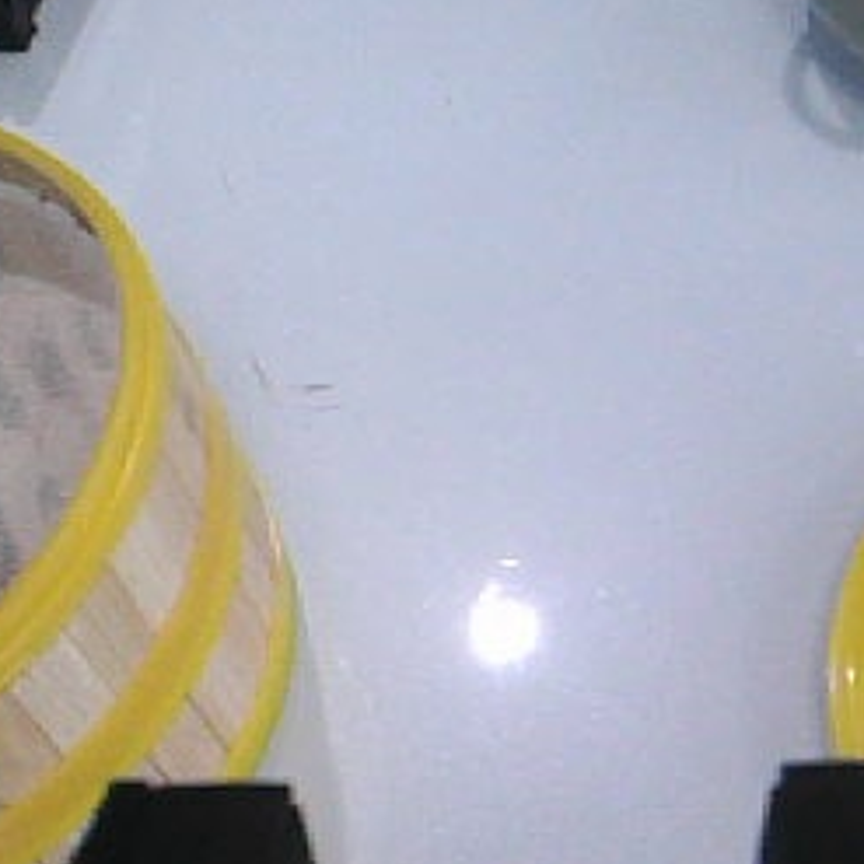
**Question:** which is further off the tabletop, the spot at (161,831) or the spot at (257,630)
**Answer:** spot at (161,831)

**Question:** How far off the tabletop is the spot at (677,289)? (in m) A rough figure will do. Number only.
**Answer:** 0.00

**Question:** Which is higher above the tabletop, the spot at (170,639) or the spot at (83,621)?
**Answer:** spot at (83,621)

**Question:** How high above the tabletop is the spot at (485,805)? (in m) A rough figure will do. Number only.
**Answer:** 0.00

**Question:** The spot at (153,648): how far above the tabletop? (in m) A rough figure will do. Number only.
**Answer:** 0.08

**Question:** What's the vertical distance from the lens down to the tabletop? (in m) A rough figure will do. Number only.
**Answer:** 0.43

